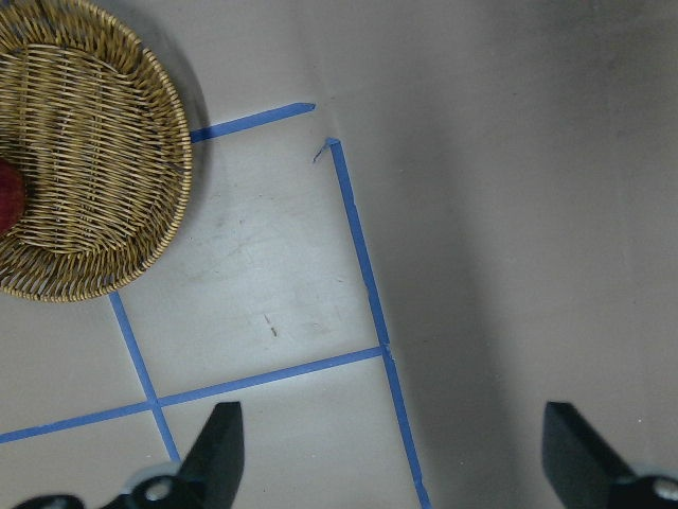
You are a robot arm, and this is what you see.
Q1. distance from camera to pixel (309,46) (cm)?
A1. 40.4 cm

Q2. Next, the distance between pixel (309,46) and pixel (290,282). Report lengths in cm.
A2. 20.4 cm

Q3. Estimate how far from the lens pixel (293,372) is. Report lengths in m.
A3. 0.475 m

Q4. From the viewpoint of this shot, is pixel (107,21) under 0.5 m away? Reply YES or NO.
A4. YES

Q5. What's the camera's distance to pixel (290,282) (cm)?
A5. 45.5 cm

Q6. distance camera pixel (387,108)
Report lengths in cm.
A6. 41.7 cm

